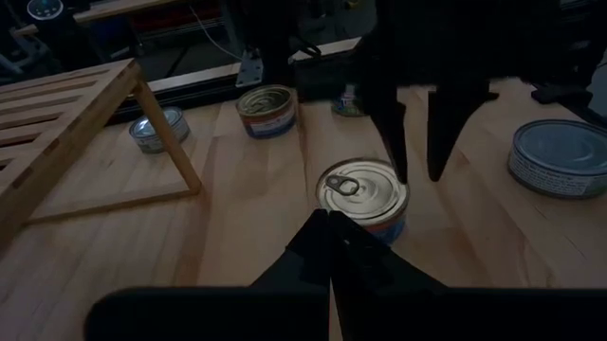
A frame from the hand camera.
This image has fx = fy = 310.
range the surface at 291,227 to the surface at 445,204: 0.155 m.
Distance (the surface at 436,195, the surface at 394,171): 0.086 m.
3D dist the surface at 462,174 to the surface at 358,149: 0.124 m.
the surface at 462,174 vs the surface at 340,191 closest: The surface at 340,191.
distance from camera to the surface at 445,204: 0.303 m.
measured depth of the surface at 291,227: 0.316 m.
